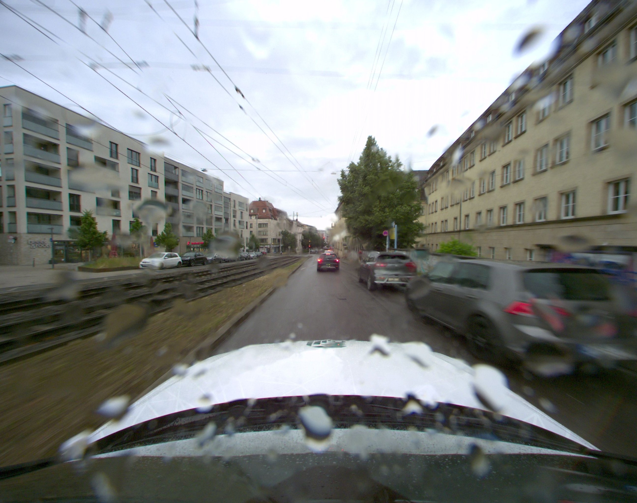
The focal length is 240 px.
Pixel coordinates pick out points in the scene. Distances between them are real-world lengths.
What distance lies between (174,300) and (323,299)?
4293mm

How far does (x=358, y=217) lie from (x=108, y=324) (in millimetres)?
22089

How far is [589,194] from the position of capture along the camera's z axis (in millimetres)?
14297

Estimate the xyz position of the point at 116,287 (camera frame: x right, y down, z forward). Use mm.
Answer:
(-8850, 1589, 10238)

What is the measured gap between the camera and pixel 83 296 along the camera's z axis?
24.5ft

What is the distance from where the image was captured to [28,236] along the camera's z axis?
87.8 feet

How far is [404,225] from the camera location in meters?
23.6

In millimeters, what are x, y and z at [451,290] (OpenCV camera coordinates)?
(2247, 698, 4158)

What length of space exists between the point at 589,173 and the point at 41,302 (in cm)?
2651

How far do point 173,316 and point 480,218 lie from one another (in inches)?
1255

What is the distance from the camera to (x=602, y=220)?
13.5 meters

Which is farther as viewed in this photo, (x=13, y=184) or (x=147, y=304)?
(x=13, y=184)

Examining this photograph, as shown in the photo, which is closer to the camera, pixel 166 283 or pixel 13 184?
pixel 166 283

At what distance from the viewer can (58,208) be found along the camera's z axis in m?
29.4

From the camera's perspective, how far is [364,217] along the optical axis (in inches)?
932

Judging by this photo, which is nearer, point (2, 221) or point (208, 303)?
point (208, 303)

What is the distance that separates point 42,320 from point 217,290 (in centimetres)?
386

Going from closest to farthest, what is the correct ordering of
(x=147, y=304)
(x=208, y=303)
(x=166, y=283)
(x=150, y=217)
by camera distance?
(x=208, y=303)
(x=147, y=304)
(x=166, y=283)
(x=150, y=217)

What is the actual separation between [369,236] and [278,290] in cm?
2028

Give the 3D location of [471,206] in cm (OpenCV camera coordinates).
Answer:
(1838, -537, 2957)

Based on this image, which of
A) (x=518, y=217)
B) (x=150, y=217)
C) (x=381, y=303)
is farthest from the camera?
(x=150, y=217)

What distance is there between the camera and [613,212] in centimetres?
1314

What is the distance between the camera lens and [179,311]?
17.0 feet
